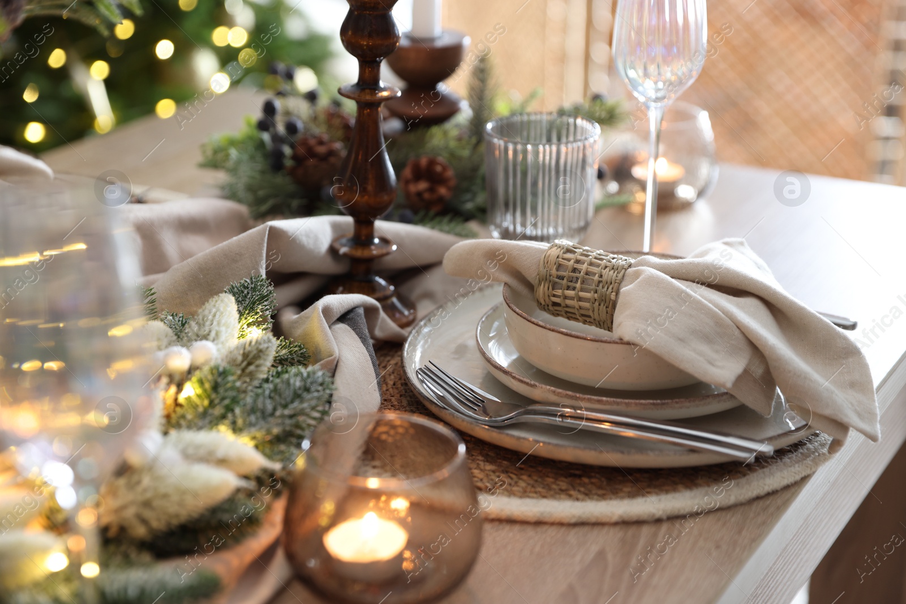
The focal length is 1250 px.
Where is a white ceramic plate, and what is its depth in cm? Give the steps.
Pixel: (547, 441)
Opposite edges: (402, 350), (808, 434)
Span in the image = √((808 - 402)² + (434 - 350)²) = 415 px
Actual span ≈ 27.8 cm
Distance = focal length × actual span / span in the image = 1250 × 27.8 / 415 = 83.7 cm
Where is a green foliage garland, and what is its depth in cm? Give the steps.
Pixel: (401, 150)
Opposite edges: (205, 165), (622, 118)
Span in the image = √((622 - 205)² + (165 - 118)²) = 420 px
Actual span ≈ 43.7 cm
Distance = focal length × actual span / span in the image = 1250 × 43.7 / 420 = 130.1 cm
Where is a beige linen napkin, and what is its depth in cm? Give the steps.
Pixel: (719, 326)
Opposite edges: (462, 243), (872, 388)
Span in the image = √((872 - 462)² + (388 - 243)²) = 435 px
Actual span ≈ 28.3 cm
Distance = focal length × actual span / span in the image = 1250 × 28.3 / 435 = 81.3 cm
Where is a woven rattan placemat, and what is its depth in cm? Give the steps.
Pixel: (603, 484)
Opposite edges: (383, 407), (810, 472)
Span in the image = √((810 - 383)² + (472 - 407)²) = 432 px
Actual span ≈ 28.0 cm
Distance = focal length × actual span / span in the image = 1250 × 28.0 / 432 = 81.0 cm
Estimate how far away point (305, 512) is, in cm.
69.0
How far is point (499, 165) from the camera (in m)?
1.134
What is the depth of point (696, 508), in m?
0.783
